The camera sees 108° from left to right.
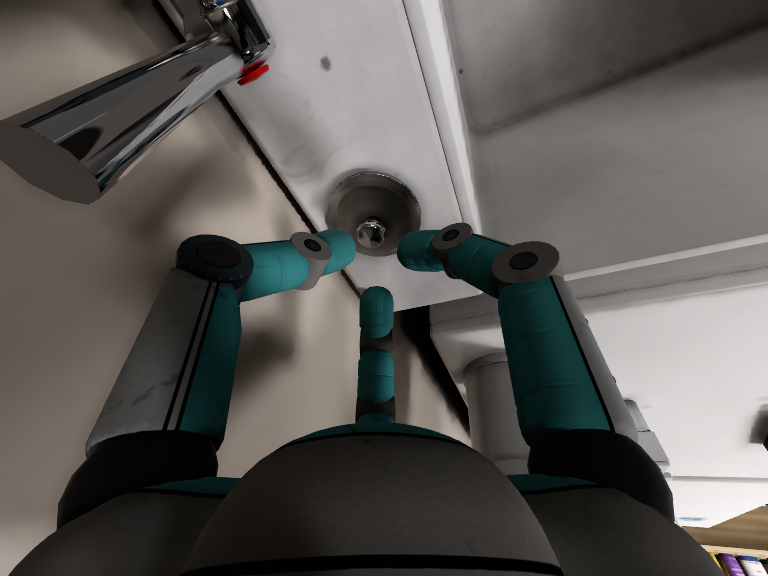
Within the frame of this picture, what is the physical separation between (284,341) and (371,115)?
5.73 inches

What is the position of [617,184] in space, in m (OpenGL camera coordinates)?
(0.219, 0.097, -0.260)

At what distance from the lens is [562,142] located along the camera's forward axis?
337mm

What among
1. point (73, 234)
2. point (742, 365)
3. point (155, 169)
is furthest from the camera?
point (742, 365)

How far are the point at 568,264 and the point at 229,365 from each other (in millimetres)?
249

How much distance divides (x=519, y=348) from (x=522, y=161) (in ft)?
1.147

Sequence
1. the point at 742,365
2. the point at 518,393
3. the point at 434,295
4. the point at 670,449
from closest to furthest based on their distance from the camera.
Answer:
1. the point at 518,393
2. the point at 434,295
3. the point at 742,365
4. the point at 670,449

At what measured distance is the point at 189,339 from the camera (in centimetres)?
6.7

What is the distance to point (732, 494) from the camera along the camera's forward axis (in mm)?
616

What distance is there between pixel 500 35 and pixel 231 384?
0.482 m

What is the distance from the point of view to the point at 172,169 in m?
0.135

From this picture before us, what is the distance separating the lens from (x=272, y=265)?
0.104 meters

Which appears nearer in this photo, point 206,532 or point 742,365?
point 206,532

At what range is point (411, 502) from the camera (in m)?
0.024

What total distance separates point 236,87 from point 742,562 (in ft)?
9.673

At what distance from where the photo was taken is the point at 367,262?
235mm

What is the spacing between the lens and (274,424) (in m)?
0.158

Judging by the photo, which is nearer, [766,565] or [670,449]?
[670,449]

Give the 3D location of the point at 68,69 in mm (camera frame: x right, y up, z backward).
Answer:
(-120, 83, -106)

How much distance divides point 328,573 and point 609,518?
0.145ft

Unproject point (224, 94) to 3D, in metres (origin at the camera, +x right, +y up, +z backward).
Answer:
(-0.091, 0.111, -0.159)

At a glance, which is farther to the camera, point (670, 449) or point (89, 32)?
point (670, 449)

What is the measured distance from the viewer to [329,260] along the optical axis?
0.418ft
